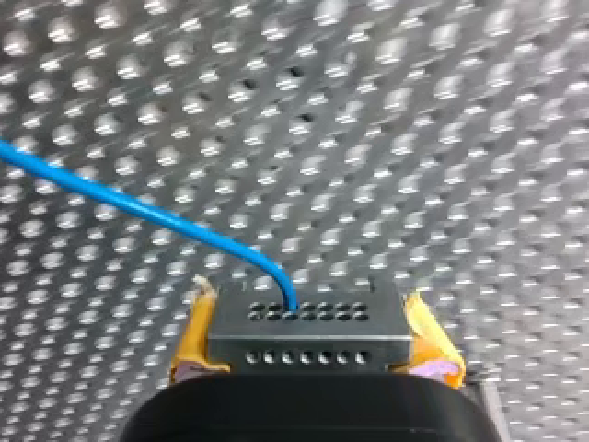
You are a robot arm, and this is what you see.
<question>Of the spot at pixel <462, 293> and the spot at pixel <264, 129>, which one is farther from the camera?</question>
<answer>spot at pixel <462, 293></answer>
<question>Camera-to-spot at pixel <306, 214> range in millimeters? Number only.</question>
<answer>259</answer>
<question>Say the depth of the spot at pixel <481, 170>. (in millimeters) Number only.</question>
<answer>242</answer>
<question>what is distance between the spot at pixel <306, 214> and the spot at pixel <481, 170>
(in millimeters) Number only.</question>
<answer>80</answer>
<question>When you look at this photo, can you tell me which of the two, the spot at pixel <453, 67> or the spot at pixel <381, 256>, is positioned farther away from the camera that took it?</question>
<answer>spot at pixel <381, 256></answer>
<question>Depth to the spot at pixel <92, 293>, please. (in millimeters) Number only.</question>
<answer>292</answer>
